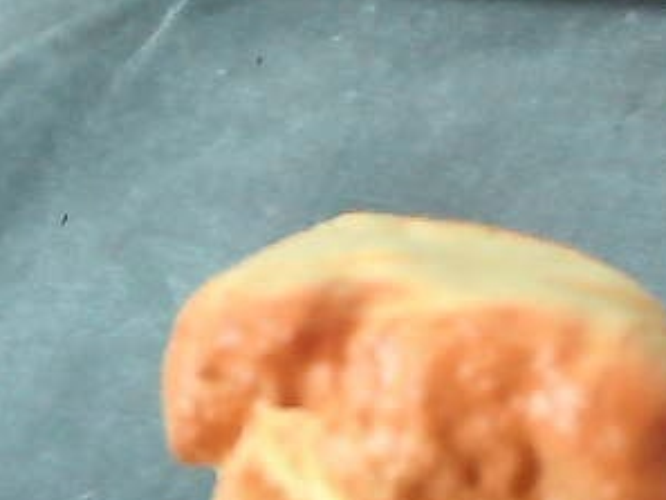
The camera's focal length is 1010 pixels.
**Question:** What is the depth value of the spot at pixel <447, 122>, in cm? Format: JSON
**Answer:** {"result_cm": 41.6}

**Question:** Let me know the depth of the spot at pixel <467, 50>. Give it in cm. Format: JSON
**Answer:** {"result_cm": 42.8}

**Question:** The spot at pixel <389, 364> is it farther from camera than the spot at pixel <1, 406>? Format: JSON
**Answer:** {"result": false}

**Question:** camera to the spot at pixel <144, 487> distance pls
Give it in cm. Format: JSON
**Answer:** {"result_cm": 41.1}

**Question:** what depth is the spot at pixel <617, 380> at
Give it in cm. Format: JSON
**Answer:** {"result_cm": 7.7}

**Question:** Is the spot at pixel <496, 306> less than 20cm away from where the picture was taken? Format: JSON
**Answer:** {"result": true}

